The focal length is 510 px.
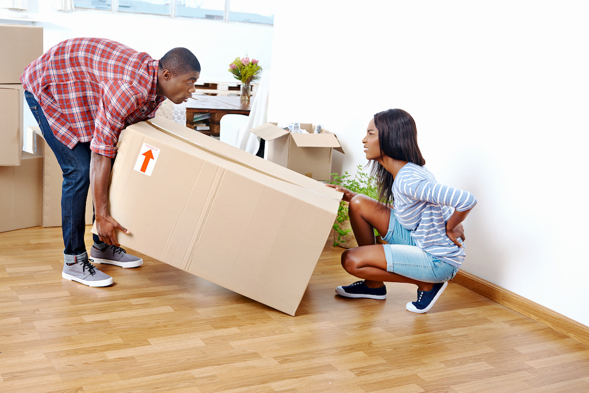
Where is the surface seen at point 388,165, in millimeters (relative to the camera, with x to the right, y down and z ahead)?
(322, -108, 1754)

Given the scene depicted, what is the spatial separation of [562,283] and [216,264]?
1.20 meters

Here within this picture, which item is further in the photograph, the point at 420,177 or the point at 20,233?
the point at 20,233

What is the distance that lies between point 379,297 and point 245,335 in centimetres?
60

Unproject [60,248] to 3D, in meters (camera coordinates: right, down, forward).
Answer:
(-0.98, 0.22, 2.15)

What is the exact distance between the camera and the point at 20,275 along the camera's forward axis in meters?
1.84

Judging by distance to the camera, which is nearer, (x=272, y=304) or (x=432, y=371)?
(x=432, y=371)

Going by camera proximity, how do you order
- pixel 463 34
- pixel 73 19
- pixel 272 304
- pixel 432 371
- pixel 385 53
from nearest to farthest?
pixel 432 371
pixel 272 304
pixel 463 34
pixel 385 53
pixel 73 19

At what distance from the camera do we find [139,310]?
1.66 meters

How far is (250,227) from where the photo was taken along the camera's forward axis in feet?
5.30

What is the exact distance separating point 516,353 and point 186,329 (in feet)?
3.37

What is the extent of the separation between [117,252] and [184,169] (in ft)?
2.18

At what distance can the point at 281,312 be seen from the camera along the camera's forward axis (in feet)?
5.72

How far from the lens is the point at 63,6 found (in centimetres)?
748

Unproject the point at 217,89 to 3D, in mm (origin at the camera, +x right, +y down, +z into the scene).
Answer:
(-999, -1398, 6664)

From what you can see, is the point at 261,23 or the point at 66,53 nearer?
the point at 66,53

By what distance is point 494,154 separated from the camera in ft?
6.56

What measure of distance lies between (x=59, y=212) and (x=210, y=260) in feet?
3.66

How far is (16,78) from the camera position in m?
2.13

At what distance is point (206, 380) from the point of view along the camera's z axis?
1.30 m

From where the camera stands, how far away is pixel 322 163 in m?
2.77

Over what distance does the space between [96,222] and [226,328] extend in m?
0.55

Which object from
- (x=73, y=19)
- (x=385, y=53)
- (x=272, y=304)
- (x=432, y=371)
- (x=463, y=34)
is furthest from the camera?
(x=73, y=19)
